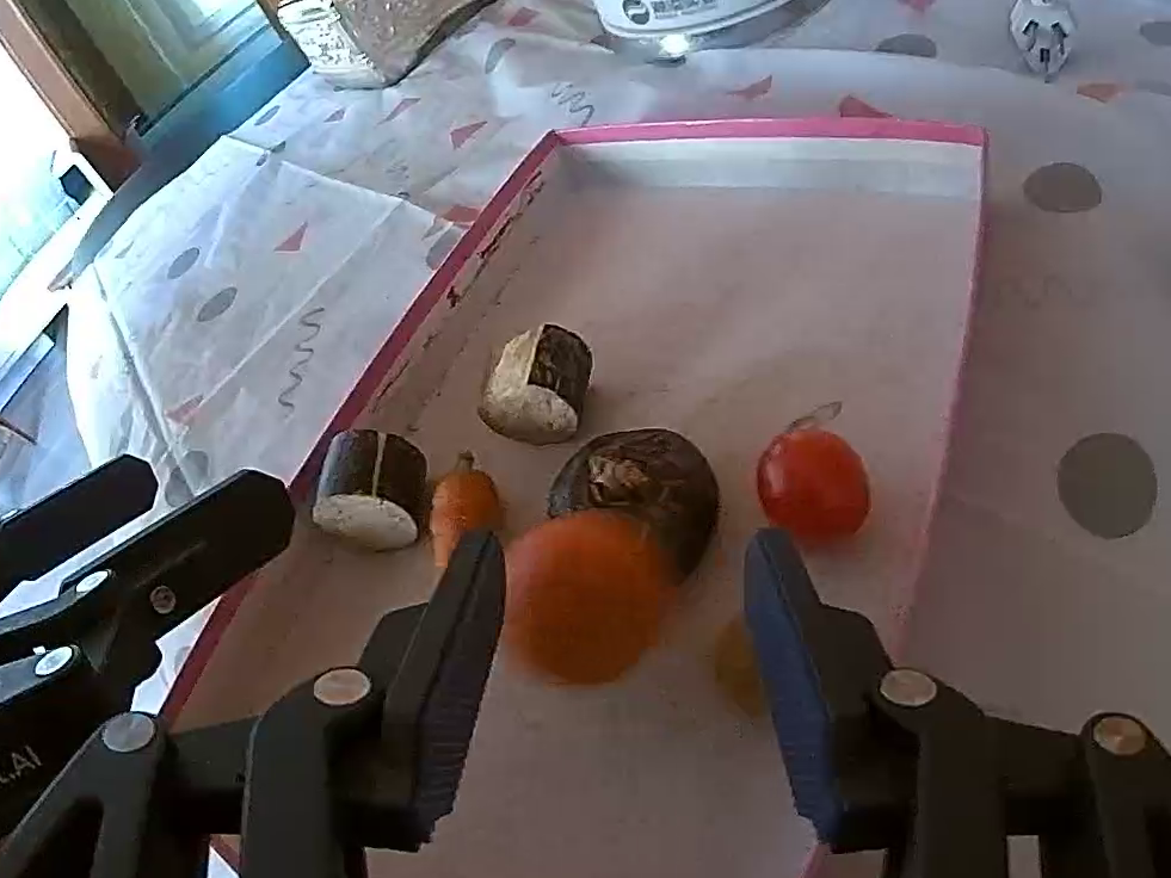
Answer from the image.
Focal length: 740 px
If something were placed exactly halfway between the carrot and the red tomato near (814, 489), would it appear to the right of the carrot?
Yes
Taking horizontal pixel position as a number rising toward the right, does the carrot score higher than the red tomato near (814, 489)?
No
